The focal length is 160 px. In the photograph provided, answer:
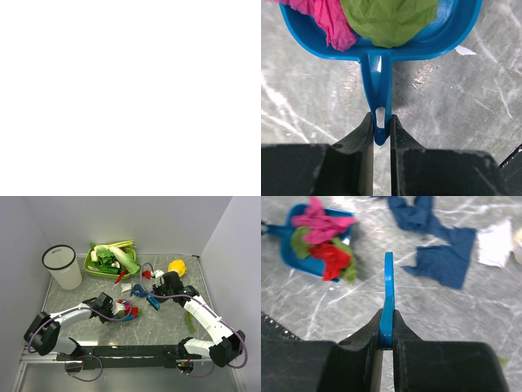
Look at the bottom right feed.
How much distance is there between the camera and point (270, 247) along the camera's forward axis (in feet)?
1.054

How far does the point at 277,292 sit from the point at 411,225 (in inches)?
12.03

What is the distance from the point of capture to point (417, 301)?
1.068 feet

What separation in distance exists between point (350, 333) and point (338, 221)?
220 millimetres

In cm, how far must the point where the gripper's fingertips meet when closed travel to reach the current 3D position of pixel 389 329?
5.4

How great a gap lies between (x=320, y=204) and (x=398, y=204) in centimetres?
13.8

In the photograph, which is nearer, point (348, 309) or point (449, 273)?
point (449, 273)

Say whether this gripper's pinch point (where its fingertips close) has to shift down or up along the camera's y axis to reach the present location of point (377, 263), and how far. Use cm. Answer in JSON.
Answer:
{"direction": "up", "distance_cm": 7.7}

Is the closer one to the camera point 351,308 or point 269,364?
point 269,364

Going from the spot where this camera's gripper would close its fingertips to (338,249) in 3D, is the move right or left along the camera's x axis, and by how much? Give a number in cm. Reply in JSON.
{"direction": "left", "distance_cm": 8.7}

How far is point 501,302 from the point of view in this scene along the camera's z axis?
1.049 feet

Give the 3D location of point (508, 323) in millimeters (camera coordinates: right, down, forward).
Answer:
(233, 62, 326)

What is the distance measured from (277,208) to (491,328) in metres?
0.491

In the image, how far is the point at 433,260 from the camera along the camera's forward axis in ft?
1.010

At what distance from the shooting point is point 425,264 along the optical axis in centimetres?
31.0

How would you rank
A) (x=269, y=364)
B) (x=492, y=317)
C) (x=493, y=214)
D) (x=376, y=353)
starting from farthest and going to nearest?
(x=492, y=317), (x=493, y=214), (x=376, y=353), (x=269, y=364)

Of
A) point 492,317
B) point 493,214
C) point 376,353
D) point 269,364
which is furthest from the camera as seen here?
point 492,317

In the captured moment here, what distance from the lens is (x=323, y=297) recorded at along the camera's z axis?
0.332 metres

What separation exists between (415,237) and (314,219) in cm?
18.4

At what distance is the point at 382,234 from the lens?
309mm

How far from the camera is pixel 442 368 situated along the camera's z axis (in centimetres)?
2.9

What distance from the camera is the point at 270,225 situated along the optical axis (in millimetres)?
292

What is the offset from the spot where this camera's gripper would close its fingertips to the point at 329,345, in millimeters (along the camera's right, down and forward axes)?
(-8, -8, -116)

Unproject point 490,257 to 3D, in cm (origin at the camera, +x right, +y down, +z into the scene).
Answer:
(17.9, -6.6, 29.9)

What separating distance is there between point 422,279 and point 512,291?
0.181 metres

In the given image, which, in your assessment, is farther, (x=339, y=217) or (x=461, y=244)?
(x=461, y=244)

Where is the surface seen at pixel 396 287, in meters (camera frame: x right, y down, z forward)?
(0.005, -0.011, 0.323)
